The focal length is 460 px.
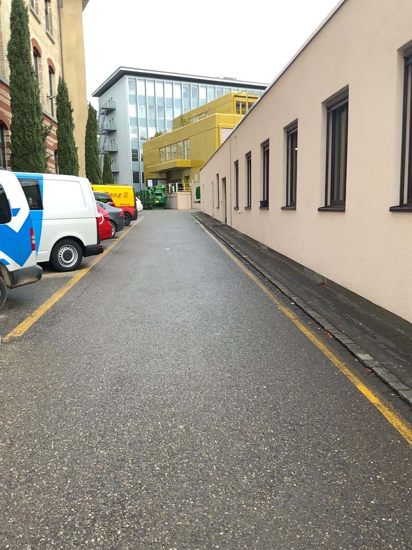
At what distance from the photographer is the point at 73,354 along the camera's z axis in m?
4.30

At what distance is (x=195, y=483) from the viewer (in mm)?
2461

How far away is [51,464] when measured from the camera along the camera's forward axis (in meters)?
2.62

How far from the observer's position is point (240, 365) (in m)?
4.09

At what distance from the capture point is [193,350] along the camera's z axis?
4.43 meters

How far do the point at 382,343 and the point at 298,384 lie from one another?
1409 millimetres

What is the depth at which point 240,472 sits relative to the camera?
101 inches

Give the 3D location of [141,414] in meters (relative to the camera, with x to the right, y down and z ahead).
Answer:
(-0.45, 1.02, 3.20)

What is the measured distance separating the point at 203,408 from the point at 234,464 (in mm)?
697

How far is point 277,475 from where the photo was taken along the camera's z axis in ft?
8.38

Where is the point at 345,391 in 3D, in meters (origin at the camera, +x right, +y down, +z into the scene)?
(1.12, 0.97, 3.65)

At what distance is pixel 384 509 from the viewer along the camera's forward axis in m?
2.29

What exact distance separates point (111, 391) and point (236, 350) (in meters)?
1.36

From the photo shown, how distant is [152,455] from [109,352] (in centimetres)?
178

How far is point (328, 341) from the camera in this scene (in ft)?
15.8

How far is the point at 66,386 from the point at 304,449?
1902mm

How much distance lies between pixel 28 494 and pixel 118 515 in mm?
512

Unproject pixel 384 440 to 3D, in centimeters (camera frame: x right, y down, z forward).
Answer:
(115, 110, 293)
